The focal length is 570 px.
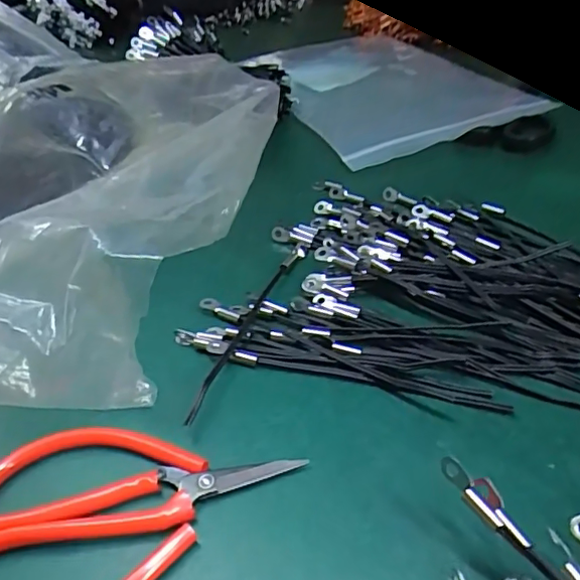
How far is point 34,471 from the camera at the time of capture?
0.214 meters

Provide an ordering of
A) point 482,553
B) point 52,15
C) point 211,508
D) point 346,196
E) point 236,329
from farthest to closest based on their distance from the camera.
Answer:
point 52,15, point 346,196, point 236,329, point 211,508, point 482,553

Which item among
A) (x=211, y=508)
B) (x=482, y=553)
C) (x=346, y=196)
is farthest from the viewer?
(x=346, y=196)

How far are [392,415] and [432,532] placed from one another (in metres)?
0.048

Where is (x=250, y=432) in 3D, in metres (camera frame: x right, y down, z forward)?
(-0.015, 0.055, 0.217)

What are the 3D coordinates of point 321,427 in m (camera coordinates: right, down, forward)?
(0.012, 0.053, 0.217)

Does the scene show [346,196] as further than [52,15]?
No

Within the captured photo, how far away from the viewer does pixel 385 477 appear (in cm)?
19.8

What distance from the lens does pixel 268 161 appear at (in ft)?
1.199

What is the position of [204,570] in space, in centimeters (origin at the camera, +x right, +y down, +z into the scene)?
(-2.7, 9.0, 18.1)

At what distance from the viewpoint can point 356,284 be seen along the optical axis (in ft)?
0.887

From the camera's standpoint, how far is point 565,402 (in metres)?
0.215

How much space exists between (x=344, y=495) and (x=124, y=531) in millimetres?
75

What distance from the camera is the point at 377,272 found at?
0.269 metres

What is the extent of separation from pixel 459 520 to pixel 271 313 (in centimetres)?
12.1

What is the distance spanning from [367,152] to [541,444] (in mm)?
219

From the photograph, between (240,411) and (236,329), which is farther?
(236,329)

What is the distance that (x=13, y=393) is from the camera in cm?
21.9

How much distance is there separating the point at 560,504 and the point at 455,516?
36 millimetres

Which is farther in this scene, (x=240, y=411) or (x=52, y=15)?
(x=52, y=15)

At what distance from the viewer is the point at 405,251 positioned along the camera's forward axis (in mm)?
281

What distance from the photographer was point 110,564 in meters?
0.187

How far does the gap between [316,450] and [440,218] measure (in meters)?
0.156
